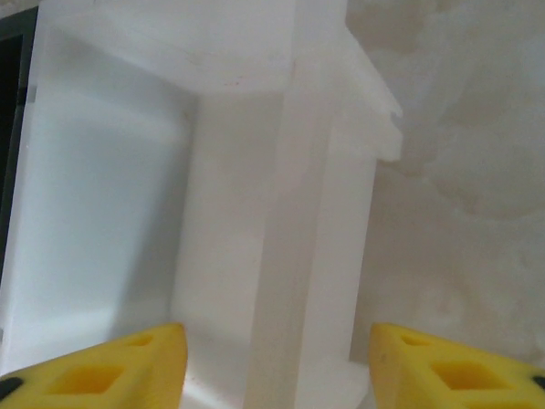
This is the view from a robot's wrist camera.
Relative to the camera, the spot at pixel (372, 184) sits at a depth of 14.3 centimetres.
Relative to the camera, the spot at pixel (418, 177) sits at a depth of 13.5 centimetres.
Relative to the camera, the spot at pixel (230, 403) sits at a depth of 17.3 centimetres.
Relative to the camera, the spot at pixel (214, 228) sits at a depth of 18.5 centimetres.
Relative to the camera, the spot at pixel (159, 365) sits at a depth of 7.2 centimetres.
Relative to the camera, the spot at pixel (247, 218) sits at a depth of 17.3 centimetres.
